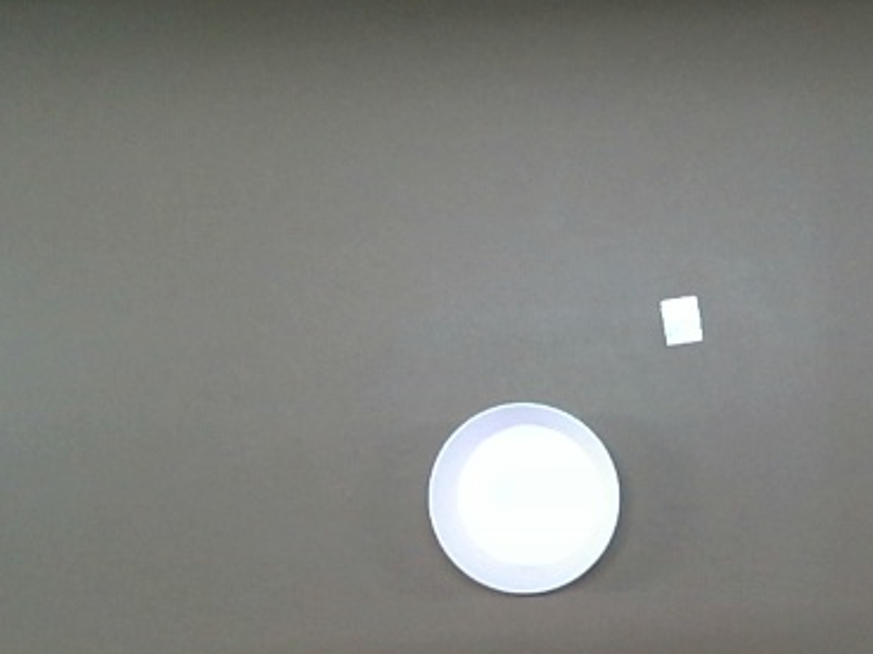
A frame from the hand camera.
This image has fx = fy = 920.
Question: 0.3 m wide hole, the white bowl at (x=523, y=496) pass or not
(a) No (b) Yes
Answer: (b) Yes

